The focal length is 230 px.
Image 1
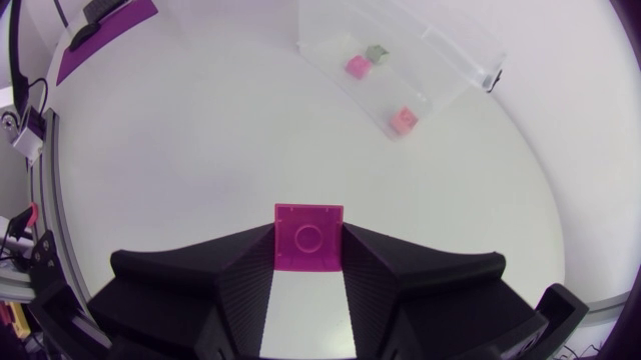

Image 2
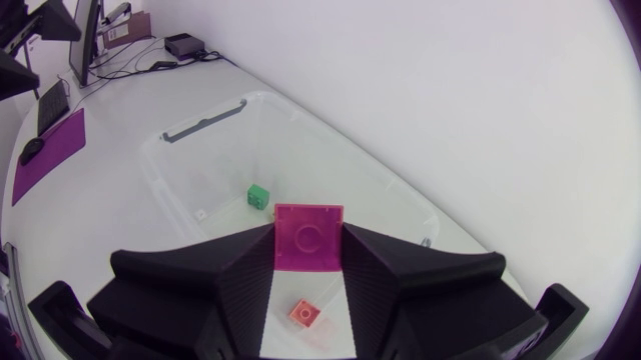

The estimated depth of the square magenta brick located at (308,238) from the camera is 99 mm.
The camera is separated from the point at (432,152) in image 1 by 313 mm.
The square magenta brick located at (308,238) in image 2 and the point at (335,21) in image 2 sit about 490 mm from each other.
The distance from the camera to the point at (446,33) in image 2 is 294 mm.
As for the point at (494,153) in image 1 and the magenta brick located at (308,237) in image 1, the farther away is the point at (494,153) in image 1.
